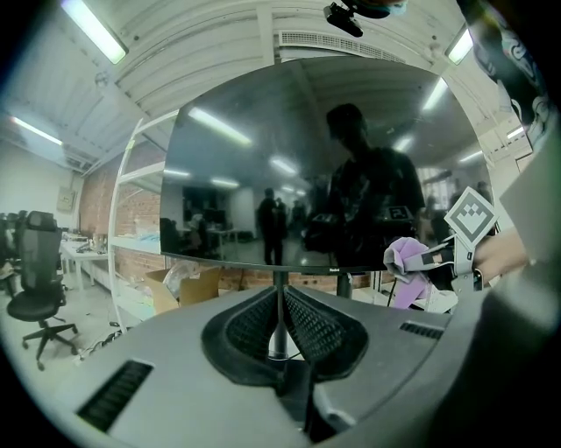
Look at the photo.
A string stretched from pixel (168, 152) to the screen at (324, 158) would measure 65 cm.
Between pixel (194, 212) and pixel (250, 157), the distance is 25 cm.
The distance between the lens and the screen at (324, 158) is 29 cm.
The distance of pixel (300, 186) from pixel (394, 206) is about 23 cm.
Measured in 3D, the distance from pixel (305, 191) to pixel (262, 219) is 13 cm.
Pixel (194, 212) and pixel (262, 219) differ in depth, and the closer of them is pixel (262, 219).
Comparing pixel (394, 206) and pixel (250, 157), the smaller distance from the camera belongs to pixel (394, 206).
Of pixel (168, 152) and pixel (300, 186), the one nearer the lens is pixel (300, 186).
